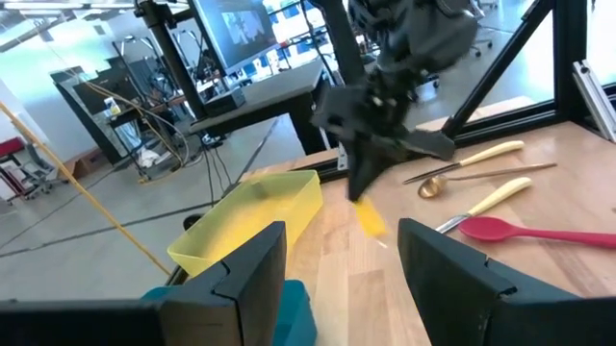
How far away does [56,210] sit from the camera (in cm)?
457.1

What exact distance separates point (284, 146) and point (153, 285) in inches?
75.19

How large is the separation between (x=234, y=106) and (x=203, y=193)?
91.72 inches

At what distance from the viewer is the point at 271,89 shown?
3.681ft

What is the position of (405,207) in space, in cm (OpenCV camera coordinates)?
(15.7, 5.1, 51.6)

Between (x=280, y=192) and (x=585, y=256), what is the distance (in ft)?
1.656

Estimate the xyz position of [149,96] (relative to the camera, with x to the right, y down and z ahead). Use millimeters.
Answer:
(-2246, -1113, 4325)

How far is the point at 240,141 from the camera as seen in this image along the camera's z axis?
4.319 m

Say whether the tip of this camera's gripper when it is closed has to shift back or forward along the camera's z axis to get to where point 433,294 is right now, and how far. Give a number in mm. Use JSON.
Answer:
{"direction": "back", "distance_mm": 28}

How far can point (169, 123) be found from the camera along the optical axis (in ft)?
14.271

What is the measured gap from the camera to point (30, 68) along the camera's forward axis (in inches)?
184.51

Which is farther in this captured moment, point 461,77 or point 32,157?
point 32,157

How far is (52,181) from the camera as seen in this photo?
5449 millimetres

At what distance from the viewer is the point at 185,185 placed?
3616 mm

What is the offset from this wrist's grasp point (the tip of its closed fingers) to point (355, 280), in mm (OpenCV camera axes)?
(50, 120, 307)

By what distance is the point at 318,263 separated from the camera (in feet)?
1.543

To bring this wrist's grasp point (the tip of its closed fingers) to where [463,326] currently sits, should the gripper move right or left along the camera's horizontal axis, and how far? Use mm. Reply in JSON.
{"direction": "right", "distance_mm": 24}

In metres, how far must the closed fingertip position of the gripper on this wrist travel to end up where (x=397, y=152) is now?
0.258

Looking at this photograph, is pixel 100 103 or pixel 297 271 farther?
pixel 100 103

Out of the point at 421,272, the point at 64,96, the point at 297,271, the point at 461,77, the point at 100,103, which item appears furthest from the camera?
the point at 64,96

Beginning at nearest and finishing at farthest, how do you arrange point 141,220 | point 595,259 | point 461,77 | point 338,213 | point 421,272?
1. point 421,272
2. point 595,259
3. point 338,213
4. point 141,220
5. point 461,77

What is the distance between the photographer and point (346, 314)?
0.375 metres

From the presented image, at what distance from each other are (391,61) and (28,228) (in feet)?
18.501

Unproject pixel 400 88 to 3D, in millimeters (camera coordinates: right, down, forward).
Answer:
(97, -94, 334)

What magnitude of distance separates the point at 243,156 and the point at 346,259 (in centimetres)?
338.6

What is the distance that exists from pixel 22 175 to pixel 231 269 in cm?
710.6

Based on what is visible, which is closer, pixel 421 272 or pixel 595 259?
pixel 421 272
